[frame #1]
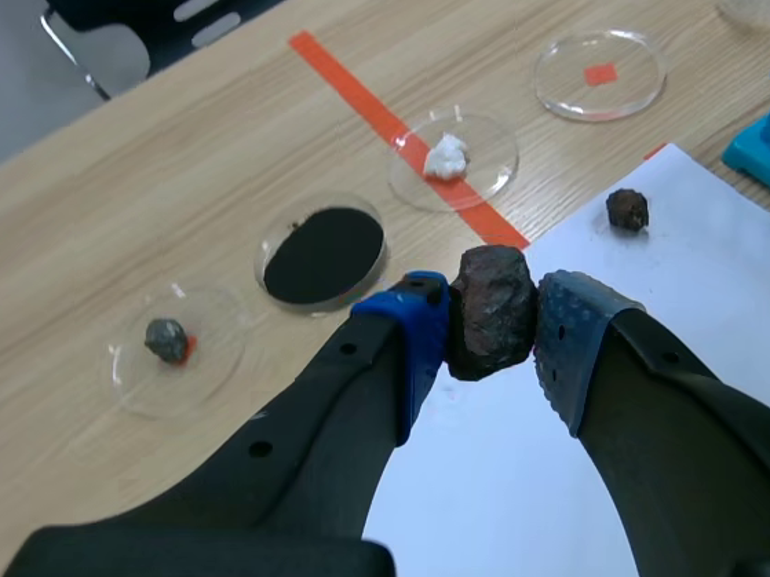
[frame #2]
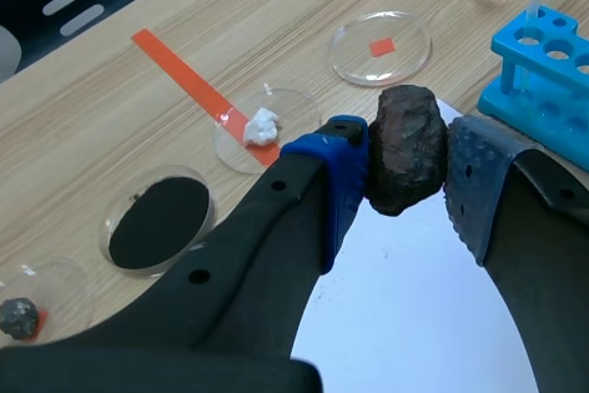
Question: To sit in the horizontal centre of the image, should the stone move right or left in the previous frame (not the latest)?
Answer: Right

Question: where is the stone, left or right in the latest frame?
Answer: Right

